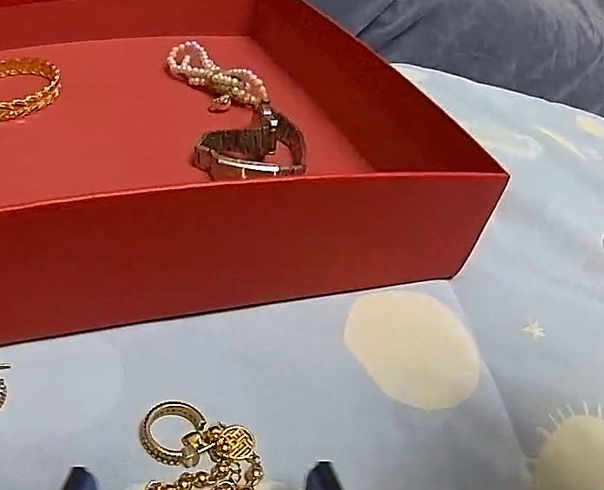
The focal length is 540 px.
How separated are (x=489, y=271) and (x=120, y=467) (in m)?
0.16

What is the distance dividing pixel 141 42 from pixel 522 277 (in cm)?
25.7

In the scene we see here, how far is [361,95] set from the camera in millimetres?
251

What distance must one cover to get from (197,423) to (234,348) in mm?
29

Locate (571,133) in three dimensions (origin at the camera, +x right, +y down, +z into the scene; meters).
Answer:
(0.218, -0.097, 0.390)

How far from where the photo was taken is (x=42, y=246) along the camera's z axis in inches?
4.73

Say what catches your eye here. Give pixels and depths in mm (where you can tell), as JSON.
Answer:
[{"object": "pearl bracelet", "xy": [213, 73]}, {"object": "gold bangle", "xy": [9, 89]}, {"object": "silver watch", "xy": [246, 150], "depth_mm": 224}, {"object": "hoop earring", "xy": [172, 431]}, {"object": "red tray", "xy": [80, 284], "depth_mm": 134}]

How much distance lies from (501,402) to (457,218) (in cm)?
6.3

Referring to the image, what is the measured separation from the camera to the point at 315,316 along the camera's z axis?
174mm

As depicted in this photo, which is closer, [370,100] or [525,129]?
[370,100]

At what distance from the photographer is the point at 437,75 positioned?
37.1cm

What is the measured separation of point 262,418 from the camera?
141mm

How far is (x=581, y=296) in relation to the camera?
223 mm

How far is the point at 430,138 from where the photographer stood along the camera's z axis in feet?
0.69

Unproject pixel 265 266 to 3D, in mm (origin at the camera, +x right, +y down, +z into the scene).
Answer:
(-11, 6, 159)

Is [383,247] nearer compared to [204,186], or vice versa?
[204,186]

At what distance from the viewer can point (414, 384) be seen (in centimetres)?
16.3

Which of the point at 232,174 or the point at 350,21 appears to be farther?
the point at 350,21
